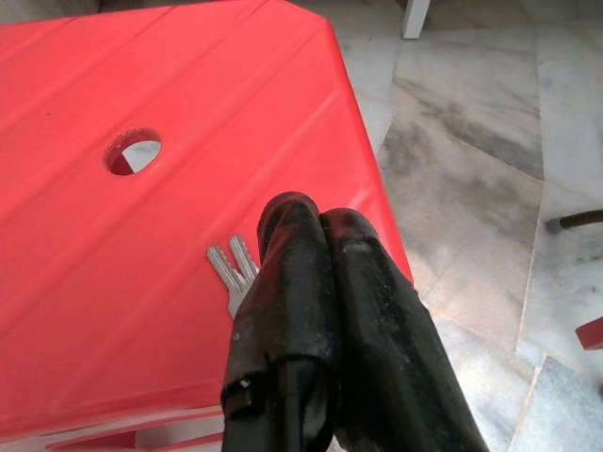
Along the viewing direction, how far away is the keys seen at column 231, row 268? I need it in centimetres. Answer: 16.9 cm
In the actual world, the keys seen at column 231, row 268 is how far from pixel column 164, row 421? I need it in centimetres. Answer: 6.5 cm
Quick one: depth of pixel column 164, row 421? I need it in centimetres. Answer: 15.1 cm
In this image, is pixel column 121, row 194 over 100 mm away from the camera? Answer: yes
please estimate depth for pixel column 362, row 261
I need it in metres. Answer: 0.066 m
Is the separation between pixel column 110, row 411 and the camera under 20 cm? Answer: yes
